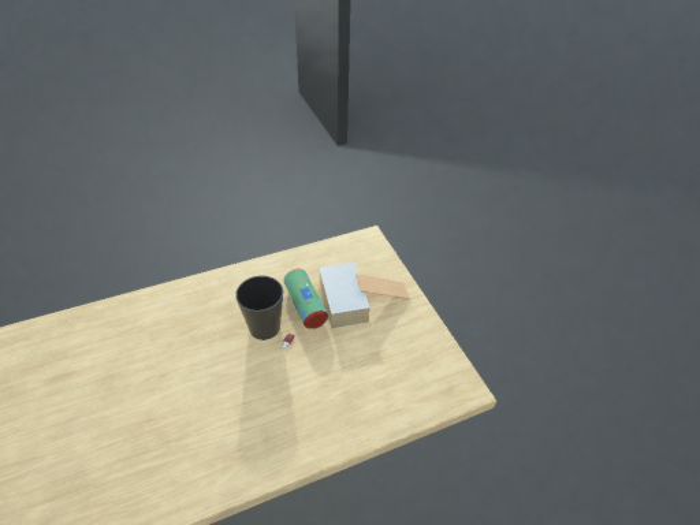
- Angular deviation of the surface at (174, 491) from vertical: 90°
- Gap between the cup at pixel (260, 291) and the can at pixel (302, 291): 1.4 inches
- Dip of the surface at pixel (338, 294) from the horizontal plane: 0°
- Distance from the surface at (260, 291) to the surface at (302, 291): 3.4 inches
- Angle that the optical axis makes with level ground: 46°
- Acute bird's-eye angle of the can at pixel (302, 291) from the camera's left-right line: 66°
